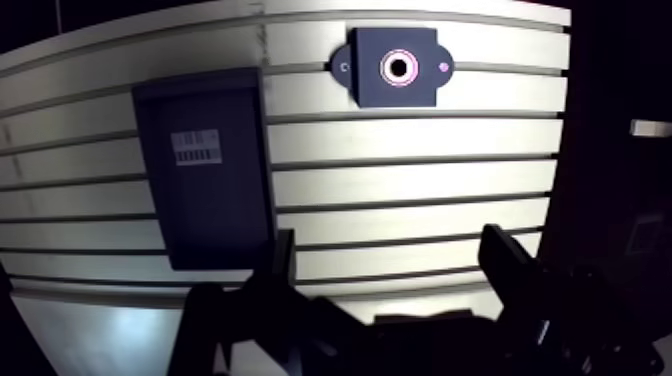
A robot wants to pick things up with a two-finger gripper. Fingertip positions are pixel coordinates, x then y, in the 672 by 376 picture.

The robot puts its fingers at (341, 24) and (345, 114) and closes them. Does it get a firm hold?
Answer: No

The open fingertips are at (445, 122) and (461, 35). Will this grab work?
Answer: No

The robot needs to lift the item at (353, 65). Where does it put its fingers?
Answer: [[392, 18], [393, 110]]

